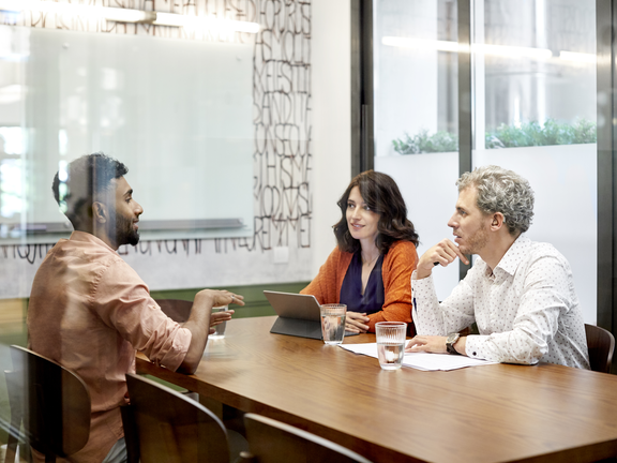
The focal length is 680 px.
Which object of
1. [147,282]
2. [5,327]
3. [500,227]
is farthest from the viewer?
[500,227]

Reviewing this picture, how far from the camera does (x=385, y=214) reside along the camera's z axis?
2.64 metres

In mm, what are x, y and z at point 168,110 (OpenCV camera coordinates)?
(-336, -290, 1655)

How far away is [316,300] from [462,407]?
0.79 m

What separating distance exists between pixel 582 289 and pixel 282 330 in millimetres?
1048

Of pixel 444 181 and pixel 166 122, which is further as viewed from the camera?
pixel 444 181

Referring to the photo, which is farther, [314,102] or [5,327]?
[314,102]

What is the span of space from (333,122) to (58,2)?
86cm

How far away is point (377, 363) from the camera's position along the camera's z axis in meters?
1.74

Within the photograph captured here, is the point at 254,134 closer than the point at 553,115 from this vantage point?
Yes

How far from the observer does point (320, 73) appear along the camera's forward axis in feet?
6.26

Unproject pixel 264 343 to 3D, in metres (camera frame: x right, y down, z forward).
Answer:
(-0.13, 0.33, 2.00)

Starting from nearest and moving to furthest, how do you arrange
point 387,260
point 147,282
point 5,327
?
1. point 5,327
2. point 147,282
3. point 387,260

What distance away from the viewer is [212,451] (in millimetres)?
1375

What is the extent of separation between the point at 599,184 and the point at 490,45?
89cm

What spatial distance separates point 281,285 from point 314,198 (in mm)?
264

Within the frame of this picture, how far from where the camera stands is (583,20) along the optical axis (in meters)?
2.36

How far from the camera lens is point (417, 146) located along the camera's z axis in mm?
2986

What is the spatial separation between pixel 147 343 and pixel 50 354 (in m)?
0.22

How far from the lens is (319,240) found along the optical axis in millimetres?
2006

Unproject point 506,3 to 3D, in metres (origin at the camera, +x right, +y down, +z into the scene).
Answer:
(0.81, -0.93, 2.77)

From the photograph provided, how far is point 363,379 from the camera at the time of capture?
61.8 inches

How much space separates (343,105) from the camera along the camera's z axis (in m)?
2.19
